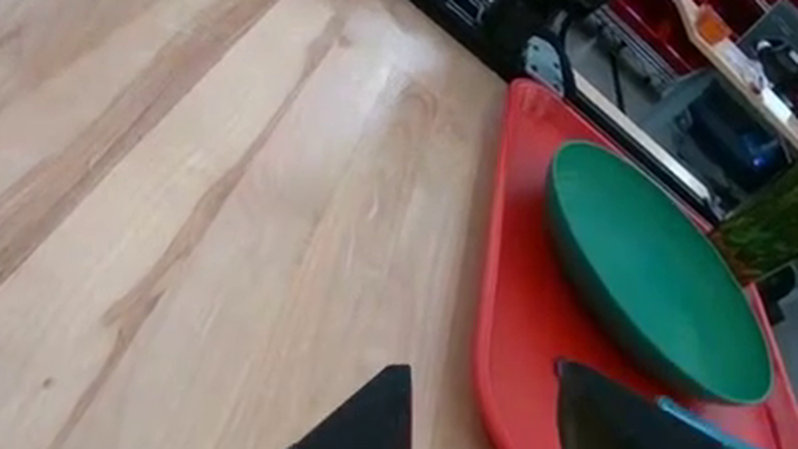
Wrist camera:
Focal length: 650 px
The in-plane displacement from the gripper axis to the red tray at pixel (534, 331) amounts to 6.1 cm right and 12.3 cm down.
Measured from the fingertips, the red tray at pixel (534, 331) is 31.2 cm away.
